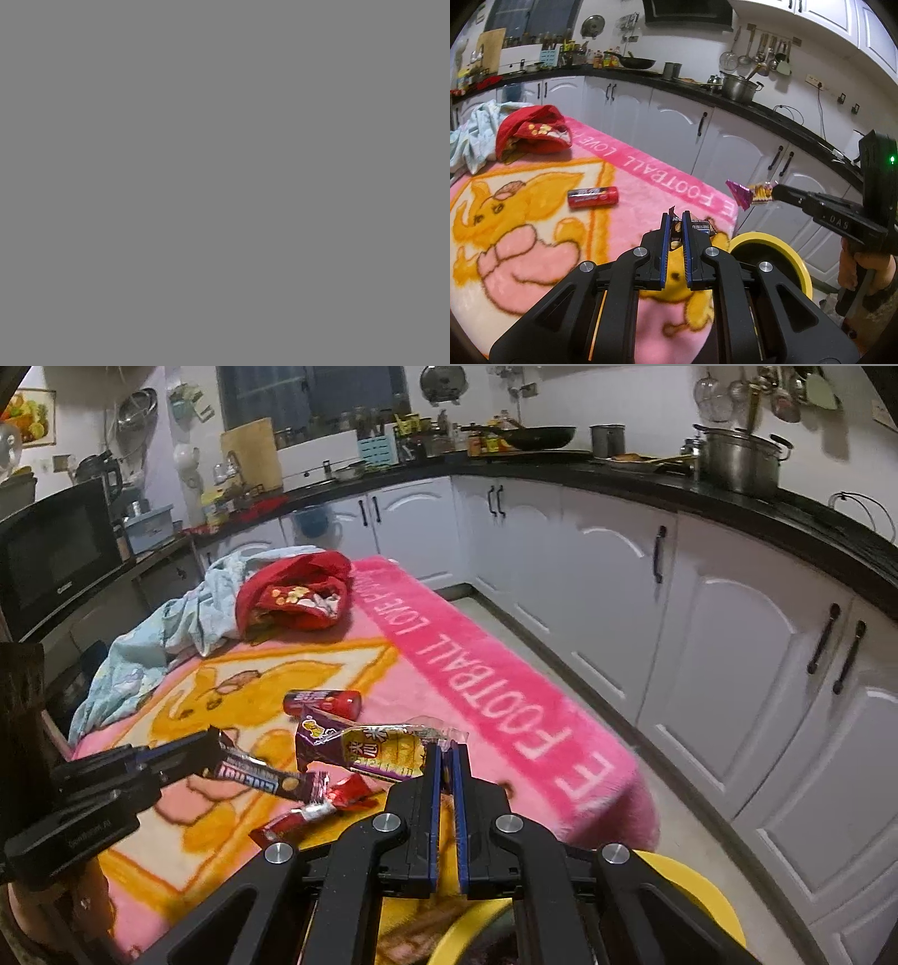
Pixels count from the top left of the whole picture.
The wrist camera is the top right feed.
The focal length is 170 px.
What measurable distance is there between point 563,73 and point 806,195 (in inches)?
65.09

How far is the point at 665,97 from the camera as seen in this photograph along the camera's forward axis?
0.895 metres

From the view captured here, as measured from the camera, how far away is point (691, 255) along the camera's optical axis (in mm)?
78

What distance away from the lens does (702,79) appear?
4.071 ft

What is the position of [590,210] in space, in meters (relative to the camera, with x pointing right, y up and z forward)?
(-0.144, -0.056, 0.269)

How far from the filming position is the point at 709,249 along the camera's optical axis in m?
0.079

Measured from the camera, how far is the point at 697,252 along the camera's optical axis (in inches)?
3.20

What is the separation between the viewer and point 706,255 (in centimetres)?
7.5

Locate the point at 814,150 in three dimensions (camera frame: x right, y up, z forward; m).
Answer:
(0.604, 0.118, 0.551)

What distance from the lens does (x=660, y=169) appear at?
0.435 metres

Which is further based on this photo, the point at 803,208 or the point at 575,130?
the point at 575,130

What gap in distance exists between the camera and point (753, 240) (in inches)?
14.87

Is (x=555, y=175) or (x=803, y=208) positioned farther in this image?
(x=555, y=175)

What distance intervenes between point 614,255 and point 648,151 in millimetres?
943

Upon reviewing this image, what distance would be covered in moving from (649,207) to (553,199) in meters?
0.184

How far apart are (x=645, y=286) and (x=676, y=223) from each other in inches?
2.30

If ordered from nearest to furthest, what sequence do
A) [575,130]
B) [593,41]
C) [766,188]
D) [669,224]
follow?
[669,224] < [766,188] < [575,130] < [593,41]
